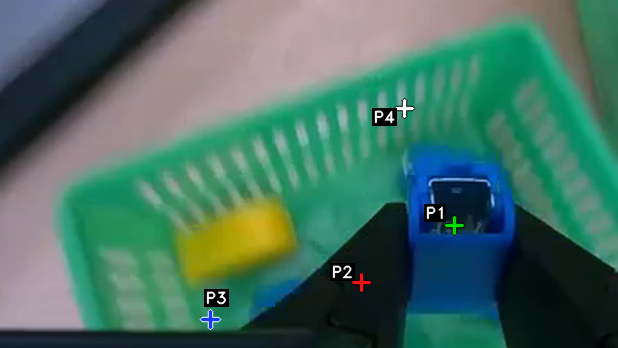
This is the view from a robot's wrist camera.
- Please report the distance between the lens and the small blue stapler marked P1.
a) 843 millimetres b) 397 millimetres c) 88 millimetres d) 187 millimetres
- c
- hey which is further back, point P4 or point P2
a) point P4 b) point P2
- a
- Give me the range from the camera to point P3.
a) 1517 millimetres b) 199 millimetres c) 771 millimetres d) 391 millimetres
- b
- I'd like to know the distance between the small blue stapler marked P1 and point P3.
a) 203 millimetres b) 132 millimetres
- b
